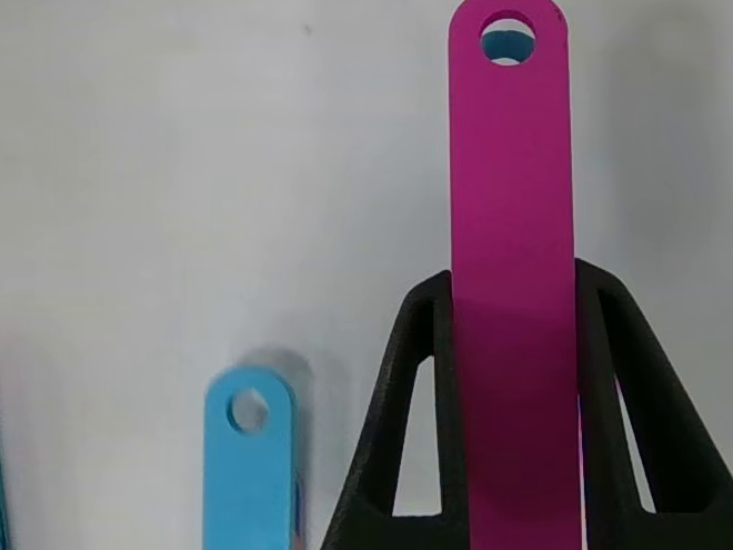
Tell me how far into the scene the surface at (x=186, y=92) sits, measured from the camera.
181 mm.
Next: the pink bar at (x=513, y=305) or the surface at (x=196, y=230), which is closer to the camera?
The pink bar at (x=513, y=305).
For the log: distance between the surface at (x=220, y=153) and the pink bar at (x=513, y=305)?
91 mm.
